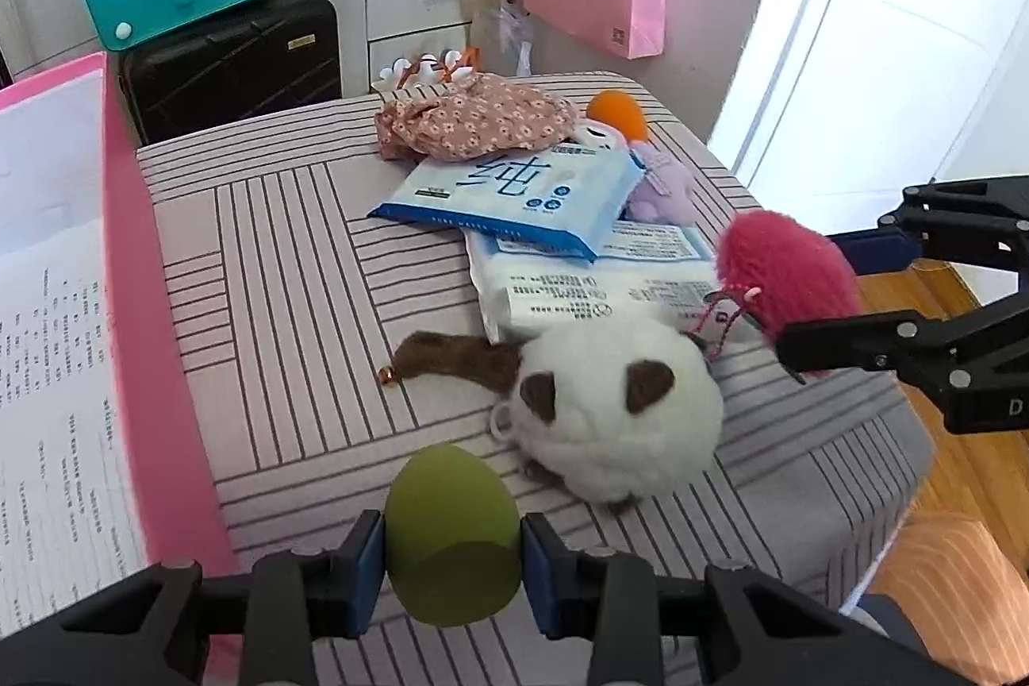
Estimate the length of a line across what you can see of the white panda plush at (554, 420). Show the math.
Actual span ≈ 5.6 cm
Opposite edges: (547, 330), (560, 478)
Span in pixels = √((560 − 547)² + (478 − 330)²) = 149 px
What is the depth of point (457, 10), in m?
1.104
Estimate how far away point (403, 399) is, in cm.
26.2
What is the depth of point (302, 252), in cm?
30.6
